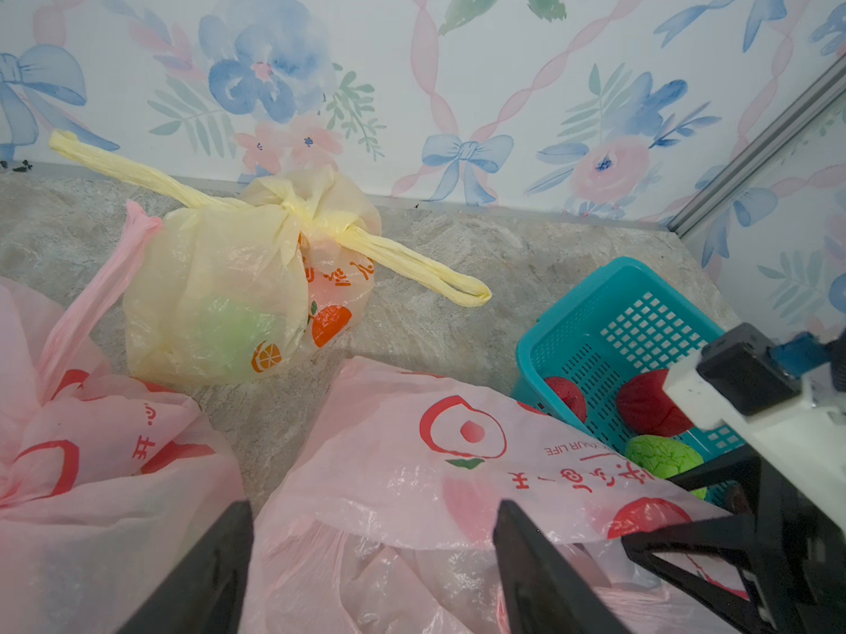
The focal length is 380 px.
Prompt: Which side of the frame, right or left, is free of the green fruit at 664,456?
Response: left

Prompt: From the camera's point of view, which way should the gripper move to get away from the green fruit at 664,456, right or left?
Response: left

